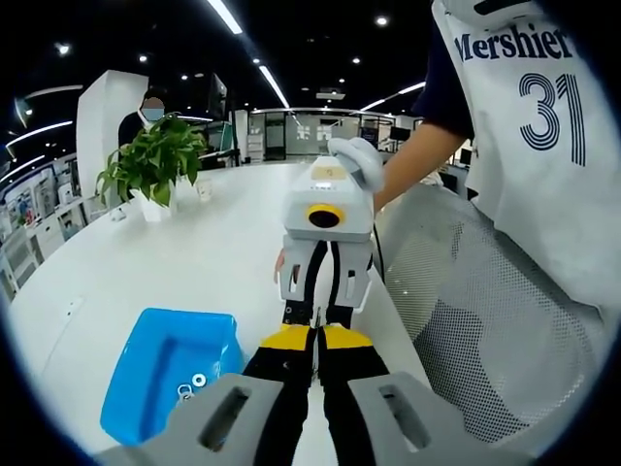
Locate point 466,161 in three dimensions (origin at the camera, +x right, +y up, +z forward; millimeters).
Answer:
(3144, 1510, 3158)

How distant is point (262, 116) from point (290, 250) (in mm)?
6202

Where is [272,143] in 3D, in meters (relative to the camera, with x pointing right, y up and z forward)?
(-1.209, 2.680, 5.487)

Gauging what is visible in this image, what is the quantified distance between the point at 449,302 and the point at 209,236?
0.506 m

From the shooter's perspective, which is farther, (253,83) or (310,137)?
(310,137)

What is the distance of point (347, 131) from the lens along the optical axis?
5.392 m

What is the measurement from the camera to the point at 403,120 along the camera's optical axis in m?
5.224

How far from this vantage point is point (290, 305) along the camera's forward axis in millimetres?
175

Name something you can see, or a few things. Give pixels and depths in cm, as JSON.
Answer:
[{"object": "potted plant", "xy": [155, 159], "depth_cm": 38.9}]

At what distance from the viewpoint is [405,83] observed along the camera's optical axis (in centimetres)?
350.2

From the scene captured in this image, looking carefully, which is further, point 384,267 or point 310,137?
point 310,137

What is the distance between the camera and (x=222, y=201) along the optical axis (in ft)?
2.333

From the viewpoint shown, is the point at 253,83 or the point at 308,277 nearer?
the point at 308,277

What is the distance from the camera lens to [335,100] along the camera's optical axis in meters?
4.984

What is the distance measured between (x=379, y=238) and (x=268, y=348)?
0.342 metres

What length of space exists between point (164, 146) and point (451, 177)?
4.285 metres

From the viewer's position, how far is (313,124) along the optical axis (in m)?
5.307

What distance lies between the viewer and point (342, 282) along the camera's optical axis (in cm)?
17.8
